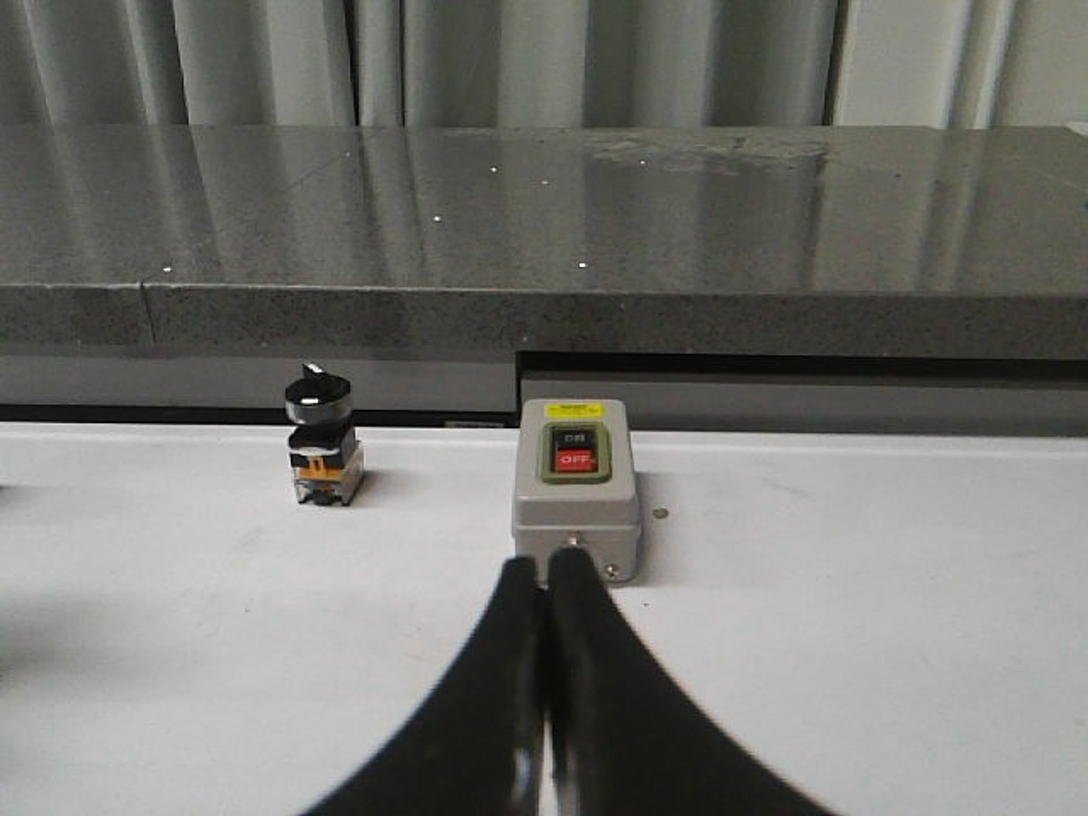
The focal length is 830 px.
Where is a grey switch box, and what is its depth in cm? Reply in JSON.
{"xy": [575, 493], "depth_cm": 38.0}
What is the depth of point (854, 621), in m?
0.38
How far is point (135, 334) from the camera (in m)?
0.52
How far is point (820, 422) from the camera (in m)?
0.53
